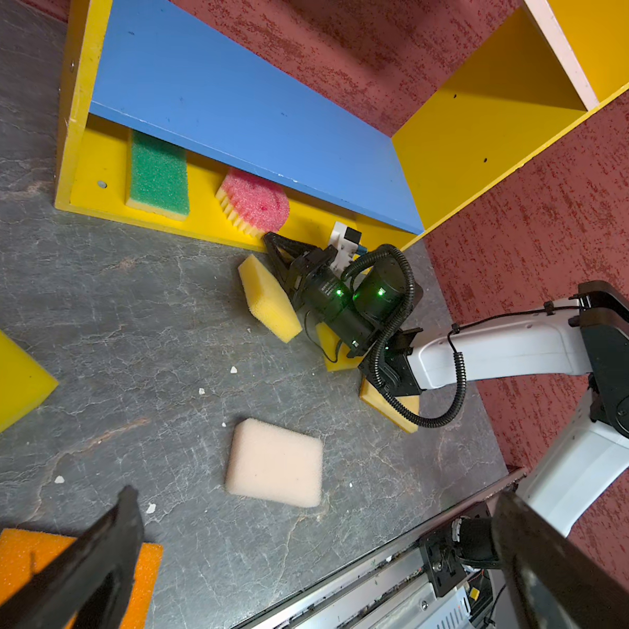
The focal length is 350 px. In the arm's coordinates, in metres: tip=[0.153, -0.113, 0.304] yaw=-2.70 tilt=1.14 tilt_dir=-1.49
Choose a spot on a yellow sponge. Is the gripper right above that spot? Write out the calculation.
Yellow sponge: at (271, 306)
Going straight down, the gripper lands at: (94, 541)
Gap right in the picture ≈ 0.111 m
Gap up in the picture ≈ 0.222 m
Picture right, in the arm's axes = (cos(yaw), sin(yaw)) = (cos(-2.70), sin(-2.70)) = (-0.904, -0.427)
Picture up, in the arm's axes = (-sin(yaw), cos(yaw)) = (0.427, -0.904)
Move = gap right × picture right + gap up × picture up = 0.111 × (-0.904, -0.427) + 0.222 × (0.427, -0.904) = (-0.006, -0.248) m
New position = tip + move = (0.153, -0.113) + (-0.006, -0.248) = (0.147, -0.361) m
Length of the move = √((-0.006)² + (-0.248)²) = 0.248 m
Lined up (within 0.02 m)? 0.248 ≥ 0.02, so no
